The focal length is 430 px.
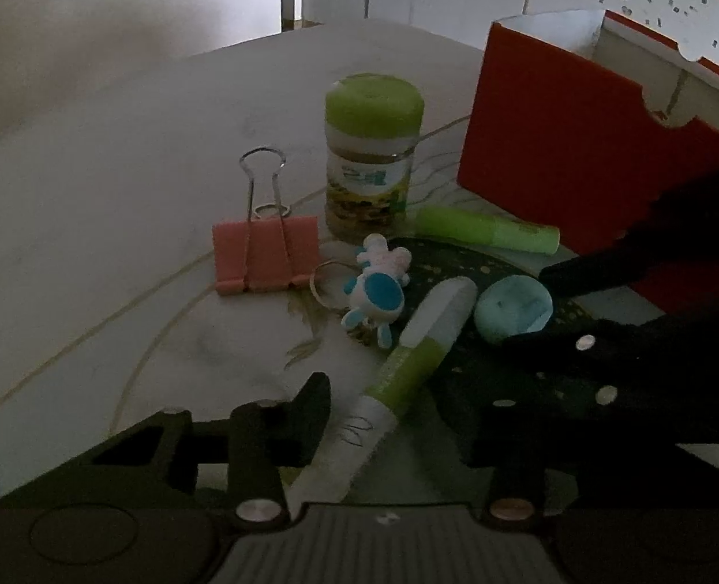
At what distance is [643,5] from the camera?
1178 mm

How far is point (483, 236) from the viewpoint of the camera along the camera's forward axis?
8.77 inches

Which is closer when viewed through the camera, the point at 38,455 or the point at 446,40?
the point at 38,455

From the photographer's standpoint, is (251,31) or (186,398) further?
(251,31)

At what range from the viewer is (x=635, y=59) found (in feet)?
1.083

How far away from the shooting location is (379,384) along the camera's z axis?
158 millimetres

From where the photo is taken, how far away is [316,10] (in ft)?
8.088

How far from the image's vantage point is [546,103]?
194 millimetres

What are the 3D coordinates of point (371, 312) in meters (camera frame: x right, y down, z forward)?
(0.005, 0.009, 0.179)

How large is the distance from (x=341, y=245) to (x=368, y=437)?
0.110 m

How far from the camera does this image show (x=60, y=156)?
0.275 m

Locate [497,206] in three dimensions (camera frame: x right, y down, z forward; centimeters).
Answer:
(8.6, -5.3, 25.6)

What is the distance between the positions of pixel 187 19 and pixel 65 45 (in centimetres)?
33.5

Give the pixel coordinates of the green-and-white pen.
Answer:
(416,356)

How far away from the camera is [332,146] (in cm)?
19.1

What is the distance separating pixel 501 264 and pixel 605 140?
87mm

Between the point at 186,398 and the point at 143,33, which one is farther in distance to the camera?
the point at 143,33

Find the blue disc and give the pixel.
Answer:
[513,306]

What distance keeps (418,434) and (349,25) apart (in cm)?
51.5
